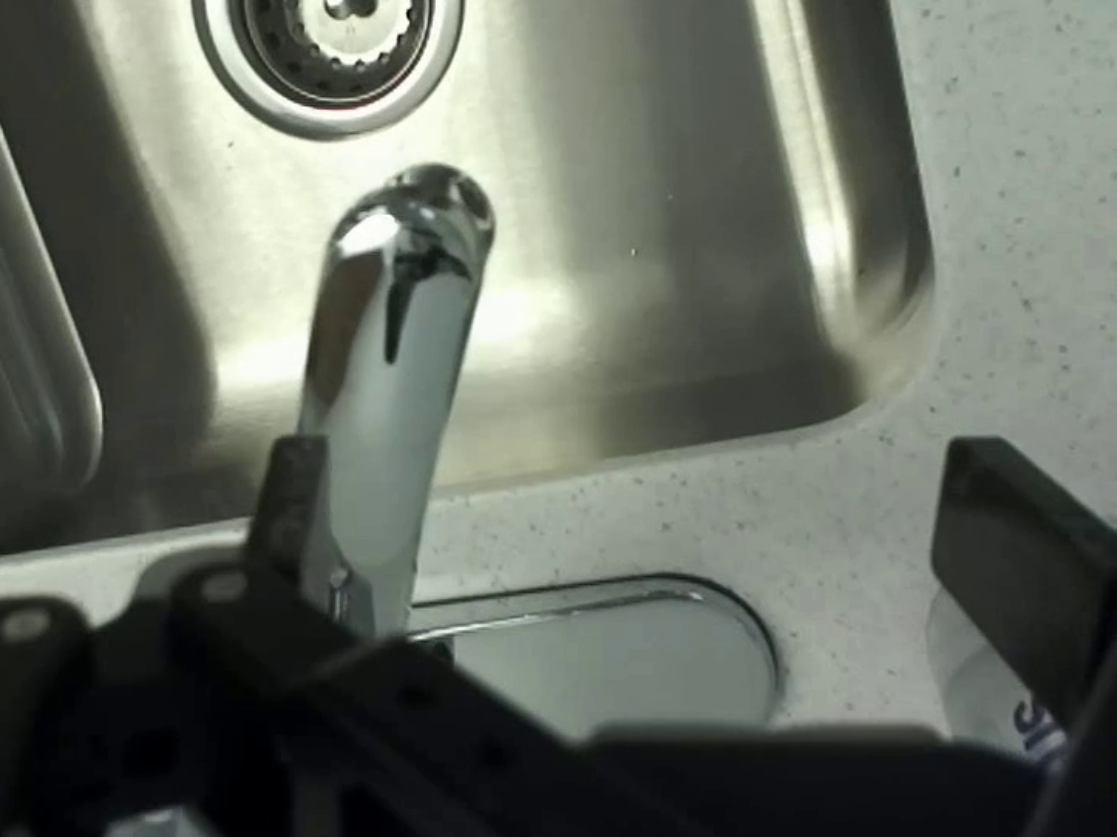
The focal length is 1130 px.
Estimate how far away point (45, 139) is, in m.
0.514
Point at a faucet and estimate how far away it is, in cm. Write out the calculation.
Location: (414, 232)
Endpoints: (305, 378), (448, 410)
Size in the image = √((448 - 305)² + (410 - 378)²) = 147 px
Real size ≈ 2.5 cm
Distance = focal length × real size / size in the image = 1130 × 2.5 / 147 = 19.2 cm
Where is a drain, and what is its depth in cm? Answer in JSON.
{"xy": [325, 0], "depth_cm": 49.3}
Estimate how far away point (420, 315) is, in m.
0.181
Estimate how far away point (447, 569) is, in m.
0.359
